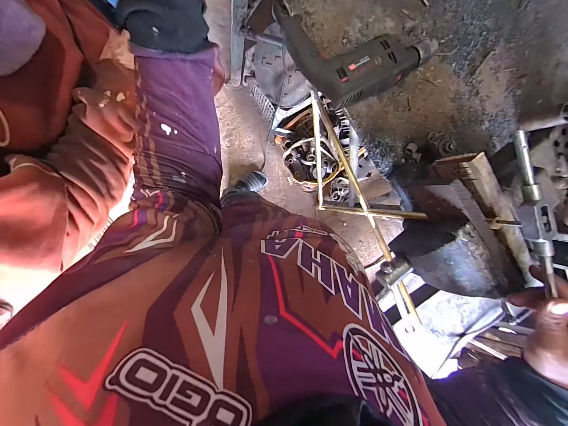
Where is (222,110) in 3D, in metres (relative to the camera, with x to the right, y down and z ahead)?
(-0.323, -0.535, 1.249)

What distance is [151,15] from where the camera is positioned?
203mm

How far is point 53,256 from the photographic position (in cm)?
22.0

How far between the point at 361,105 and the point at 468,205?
28.1 cm

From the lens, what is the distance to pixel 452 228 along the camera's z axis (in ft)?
1.028

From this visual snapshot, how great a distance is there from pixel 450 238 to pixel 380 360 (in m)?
0.187

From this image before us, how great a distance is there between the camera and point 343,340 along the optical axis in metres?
0.207

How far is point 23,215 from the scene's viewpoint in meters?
0.191

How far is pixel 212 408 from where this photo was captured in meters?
0.122

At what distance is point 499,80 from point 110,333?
31.17 inches

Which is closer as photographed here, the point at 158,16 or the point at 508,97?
the point at 158,16

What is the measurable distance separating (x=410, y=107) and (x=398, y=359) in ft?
1.560

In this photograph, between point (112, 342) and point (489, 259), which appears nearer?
point (112, 342)

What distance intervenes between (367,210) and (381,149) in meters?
0.168

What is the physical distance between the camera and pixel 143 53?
0.715 ft

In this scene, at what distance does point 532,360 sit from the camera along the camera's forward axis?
0.907 ft

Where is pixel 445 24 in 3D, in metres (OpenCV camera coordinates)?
(0.338, -0.395, 0.501)

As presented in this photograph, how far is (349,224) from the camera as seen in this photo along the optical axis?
4.918 ft

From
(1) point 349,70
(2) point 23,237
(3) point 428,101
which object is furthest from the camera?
(3) point 428,101

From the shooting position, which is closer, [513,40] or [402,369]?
[402,369]

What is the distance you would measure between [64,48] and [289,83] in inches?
38.49

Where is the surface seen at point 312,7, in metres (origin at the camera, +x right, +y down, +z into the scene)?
(0.053, -0.383, 0.447)

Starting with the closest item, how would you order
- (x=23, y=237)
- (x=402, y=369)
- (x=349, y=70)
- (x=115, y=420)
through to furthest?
1. (x=115, y=420)
2. (x=23, y=237)
3. (x=402, y=369)
4. (x=349, y=70)
